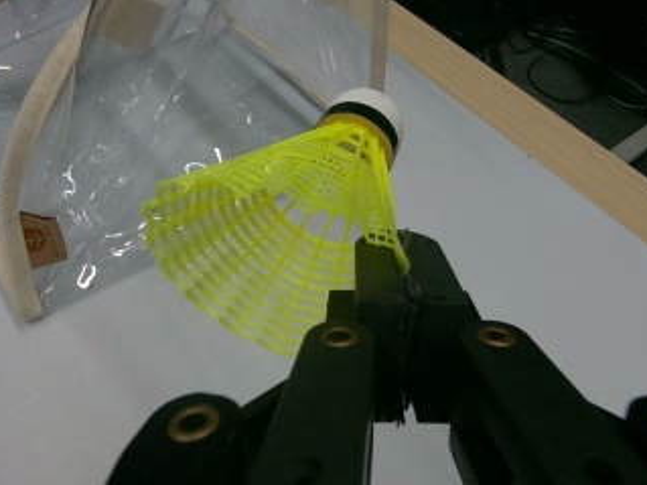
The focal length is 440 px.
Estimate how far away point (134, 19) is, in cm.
19.7
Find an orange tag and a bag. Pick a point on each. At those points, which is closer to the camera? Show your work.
Orange tag: at (41, 230), depth ≈ 22.7 cm
Bag: at (98, 94), depth ≈ 34.2 cm
Comparison: 22.7 < 34.2
Closer: orange tag
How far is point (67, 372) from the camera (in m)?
0.22
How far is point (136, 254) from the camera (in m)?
0.27
